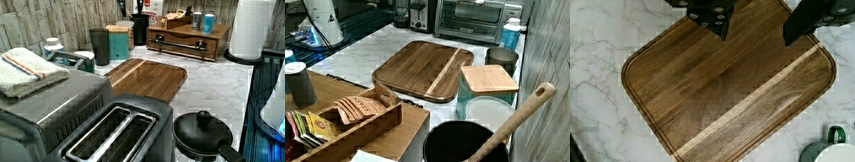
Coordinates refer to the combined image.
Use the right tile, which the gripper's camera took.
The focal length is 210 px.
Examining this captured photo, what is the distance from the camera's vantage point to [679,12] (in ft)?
1.566

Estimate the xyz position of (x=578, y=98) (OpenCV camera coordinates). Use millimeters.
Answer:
(-304, 43, 460)

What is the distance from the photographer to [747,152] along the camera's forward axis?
1.382 feet

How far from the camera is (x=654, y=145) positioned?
0.437 metres

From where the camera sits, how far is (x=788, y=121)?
0.429m

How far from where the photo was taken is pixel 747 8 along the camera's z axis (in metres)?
0.470

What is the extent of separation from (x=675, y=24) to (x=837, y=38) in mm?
361

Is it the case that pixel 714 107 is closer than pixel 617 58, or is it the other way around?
pixel 714 107

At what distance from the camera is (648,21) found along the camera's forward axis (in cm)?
47.7

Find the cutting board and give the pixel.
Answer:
(728,88)

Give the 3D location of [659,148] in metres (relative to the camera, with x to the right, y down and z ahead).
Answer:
(-0.117, 0.144, 0.435)

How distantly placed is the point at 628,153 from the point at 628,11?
1.034 ft

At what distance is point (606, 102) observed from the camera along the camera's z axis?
0.455 meters

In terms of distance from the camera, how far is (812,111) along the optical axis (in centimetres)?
43.4

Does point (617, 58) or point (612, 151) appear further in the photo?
point (617, 58)

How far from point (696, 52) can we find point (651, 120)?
0.568ft

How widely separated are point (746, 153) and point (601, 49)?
1.286ft
